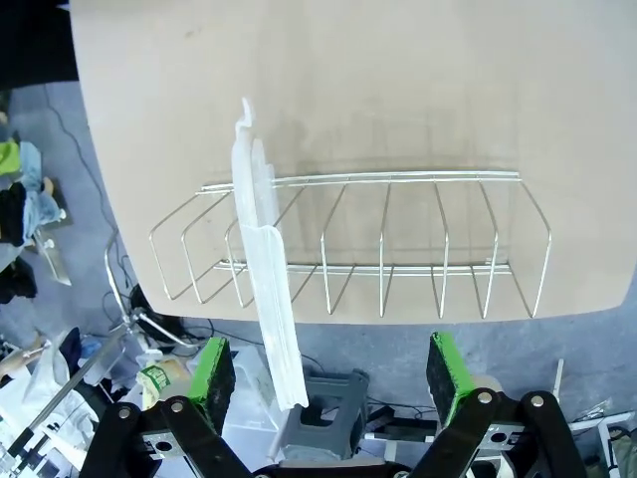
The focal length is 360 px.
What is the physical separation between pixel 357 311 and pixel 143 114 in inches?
12.00

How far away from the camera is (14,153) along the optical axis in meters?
1.40

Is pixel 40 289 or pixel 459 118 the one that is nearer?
pixel 459 118

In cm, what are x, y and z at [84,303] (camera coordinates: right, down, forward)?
(-146.9, 38.9, 190.1)

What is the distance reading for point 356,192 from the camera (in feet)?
1.03

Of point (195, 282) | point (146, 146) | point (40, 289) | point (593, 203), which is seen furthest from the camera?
point (40, 289)

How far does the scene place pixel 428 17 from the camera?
0.23 m

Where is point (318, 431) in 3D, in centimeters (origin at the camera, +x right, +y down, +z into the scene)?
(0.0, 80.8, 138.6)

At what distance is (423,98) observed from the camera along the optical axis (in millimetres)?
265

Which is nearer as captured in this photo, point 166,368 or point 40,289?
point 166,368

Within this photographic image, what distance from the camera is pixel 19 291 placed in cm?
191.5

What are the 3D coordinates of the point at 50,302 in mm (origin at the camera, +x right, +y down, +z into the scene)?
(-1926, 439, 2052)

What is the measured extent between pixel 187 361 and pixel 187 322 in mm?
211

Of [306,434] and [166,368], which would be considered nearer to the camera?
[306,434]

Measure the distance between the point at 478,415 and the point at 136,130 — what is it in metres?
0.39

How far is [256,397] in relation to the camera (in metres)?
1.74

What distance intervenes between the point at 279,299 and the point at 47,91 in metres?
1.91

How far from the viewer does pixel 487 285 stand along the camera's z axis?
0.32 m

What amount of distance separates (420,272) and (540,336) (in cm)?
134.8

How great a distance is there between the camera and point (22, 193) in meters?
1.33

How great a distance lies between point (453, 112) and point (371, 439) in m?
1.94

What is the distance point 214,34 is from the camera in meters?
0.28

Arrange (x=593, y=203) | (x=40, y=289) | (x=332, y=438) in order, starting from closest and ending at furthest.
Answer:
(x=593, y=203) < (x=332, y=438) < (x=40, y=289)
